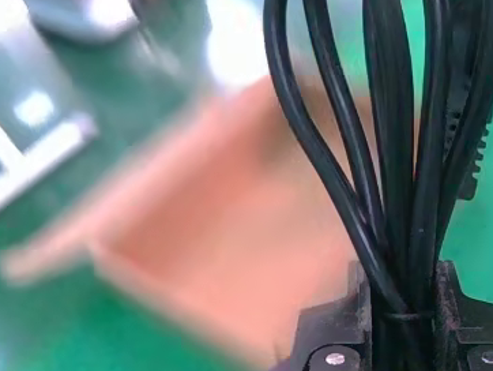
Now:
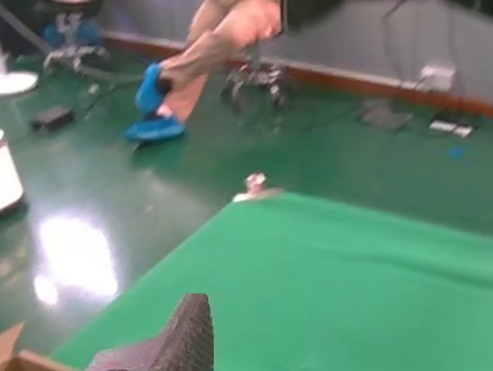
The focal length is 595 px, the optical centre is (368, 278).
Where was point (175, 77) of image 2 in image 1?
out of view
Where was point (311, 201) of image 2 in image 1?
out of view
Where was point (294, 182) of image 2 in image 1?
out of view
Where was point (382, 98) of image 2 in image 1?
out of view
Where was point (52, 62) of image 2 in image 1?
out of view
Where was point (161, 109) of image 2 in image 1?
out of view
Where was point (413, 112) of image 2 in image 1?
out of view
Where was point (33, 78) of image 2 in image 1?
out of view
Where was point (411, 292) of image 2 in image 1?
out of view
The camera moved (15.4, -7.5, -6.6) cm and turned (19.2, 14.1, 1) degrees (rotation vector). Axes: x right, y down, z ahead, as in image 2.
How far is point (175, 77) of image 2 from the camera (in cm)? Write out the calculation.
In image 1: out of view, so can't triangulate
Depth: about 289.3 cm
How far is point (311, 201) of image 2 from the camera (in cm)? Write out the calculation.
In image 1: out of view, so can't triangulate
Depth: about 92.4 cm
